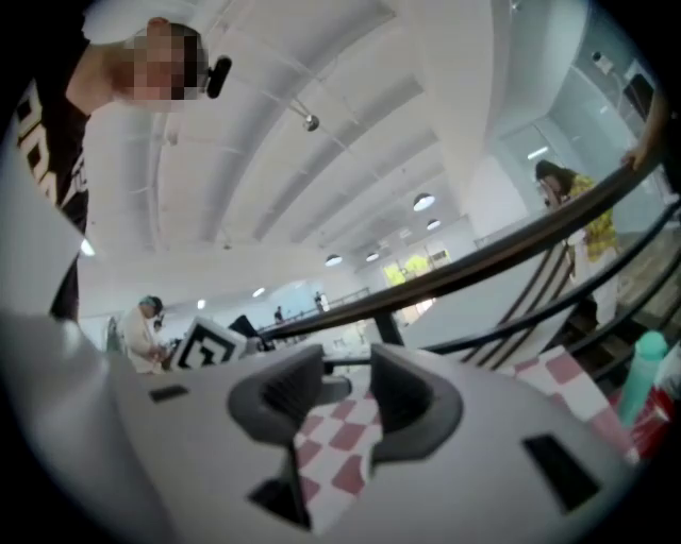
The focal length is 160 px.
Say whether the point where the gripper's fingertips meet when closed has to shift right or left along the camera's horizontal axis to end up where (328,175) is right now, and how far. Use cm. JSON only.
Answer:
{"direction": "left", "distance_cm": 32.9}

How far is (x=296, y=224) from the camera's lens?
15.428 ft

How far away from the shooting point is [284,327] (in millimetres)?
807

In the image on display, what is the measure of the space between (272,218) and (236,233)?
43.86 inches

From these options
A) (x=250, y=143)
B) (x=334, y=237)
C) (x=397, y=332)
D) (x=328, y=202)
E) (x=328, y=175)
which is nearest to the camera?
(x=397, y=332)

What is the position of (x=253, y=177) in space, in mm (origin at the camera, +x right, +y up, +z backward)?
(-1723, 1761, -2632)

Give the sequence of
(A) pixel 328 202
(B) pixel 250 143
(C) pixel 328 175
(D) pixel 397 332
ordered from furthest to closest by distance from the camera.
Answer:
(A) pixel 328 202 → (C) pixel 328 175 → (B) pixel 250 143 → (D) pixel 397 332

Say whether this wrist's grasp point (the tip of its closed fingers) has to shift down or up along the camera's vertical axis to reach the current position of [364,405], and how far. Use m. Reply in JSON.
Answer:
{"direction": "down", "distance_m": 0.330}

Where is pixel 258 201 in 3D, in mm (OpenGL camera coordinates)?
(-1952, 1557, -3287)

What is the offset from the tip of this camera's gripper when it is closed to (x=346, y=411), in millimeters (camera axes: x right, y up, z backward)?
(16, -351, -260)

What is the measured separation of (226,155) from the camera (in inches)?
76.32

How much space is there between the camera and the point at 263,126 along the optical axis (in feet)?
5.816

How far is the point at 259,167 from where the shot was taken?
246.6 cm

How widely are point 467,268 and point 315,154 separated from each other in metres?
3.472

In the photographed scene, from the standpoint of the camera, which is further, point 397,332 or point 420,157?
point 420,157

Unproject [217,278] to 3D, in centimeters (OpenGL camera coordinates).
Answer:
(-332.1, -26.4, -362.9)

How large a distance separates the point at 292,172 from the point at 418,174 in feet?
11.502

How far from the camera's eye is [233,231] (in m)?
3.753

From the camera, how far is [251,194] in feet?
9.862

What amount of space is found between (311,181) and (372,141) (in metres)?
1.538

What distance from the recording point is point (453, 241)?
5035 mm

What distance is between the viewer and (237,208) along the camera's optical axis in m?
3.131

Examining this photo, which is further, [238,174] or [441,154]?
[441,154]

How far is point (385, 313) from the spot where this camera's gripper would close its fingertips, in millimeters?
422

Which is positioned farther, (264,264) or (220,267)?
(264,264)

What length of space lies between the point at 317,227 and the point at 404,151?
10.784ft

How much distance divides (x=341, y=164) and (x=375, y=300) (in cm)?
354.8
